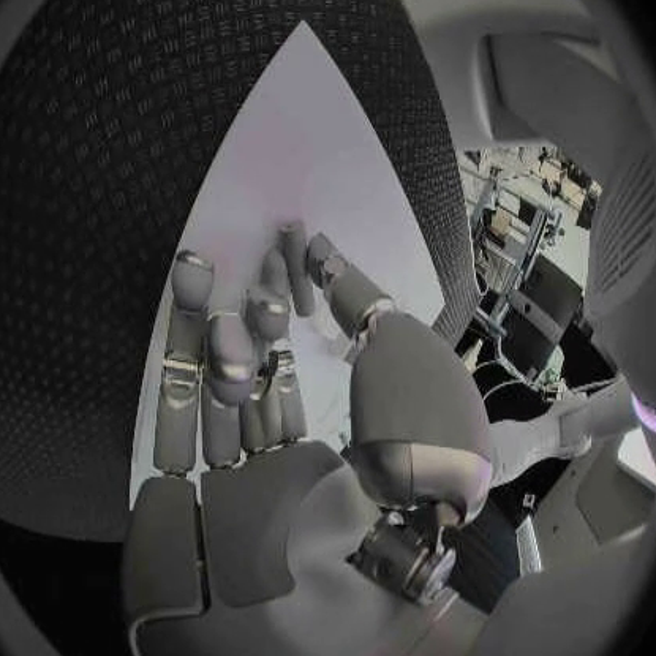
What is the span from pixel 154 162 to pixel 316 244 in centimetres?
9.5

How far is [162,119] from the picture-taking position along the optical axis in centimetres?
5.8

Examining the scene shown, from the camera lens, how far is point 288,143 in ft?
0.312

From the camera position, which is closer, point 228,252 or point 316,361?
point 228,252

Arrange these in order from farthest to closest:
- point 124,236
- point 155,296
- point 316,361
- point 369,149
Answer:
point 316,361, point 369,149, point 155,296, point 124,236

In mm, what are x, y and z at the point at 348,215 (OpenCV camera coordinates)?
(15, -64, 142)

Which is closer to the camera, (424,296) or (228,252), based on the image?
(228,252)

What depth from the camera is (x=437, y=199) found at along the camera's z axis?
0.659 feet

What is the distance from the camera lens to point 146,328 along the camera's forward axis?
0.097 metres

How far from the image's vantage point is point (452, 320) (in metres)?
0.462

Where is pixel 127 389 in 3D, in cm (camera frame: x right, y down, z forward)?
(-13.8, 3.6, 10.3)

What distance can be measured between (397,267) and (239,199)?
6.37 inches

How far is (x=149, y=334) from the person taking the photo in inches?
3.92

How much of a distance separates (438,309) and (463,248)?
0.313ft

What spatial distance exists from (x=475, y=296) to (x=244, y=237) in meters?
0.620

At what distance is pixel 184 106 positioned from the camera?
0.061m

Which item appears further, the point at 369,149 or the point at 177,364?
the point at 369,149

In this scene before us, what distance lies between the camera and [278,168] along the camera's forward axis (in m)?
0.100

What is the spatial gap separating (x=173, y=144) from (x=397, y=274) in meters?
0.207

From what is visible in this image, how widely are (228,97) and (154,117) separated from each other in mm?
36

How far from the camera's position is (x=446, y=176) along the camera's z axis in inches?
7.58

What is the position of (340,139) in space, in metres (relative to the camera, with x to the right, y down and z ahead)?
(0.010, -0.092, 0.111)

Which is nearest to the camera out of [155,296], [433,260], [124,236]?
[124,236]
